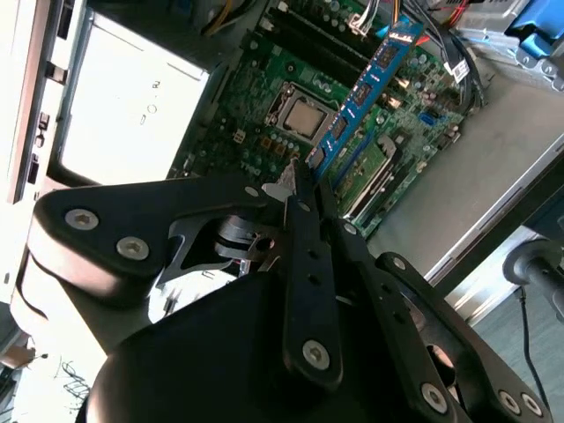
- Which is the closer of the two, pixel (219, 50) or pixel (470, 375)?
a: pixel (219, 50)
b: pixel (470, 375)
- b: pixel (470, 375)
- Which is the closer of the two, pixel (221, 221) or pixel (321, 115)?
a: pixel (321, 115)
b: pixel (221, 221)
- b: pixel (221, 221)
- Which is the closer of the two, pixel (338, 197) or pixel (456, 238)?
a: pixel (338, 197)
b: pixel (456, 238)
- b: pixel (456, 238)
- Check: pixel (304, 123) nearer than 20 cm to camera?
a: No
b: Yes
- a: No
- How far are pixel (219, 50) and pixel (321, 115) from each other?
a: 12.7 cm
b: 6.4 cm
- a: 12.7 cm
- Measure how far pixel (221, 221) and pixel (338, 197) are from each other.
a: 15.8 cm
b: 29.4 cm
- b: 29.4 cm
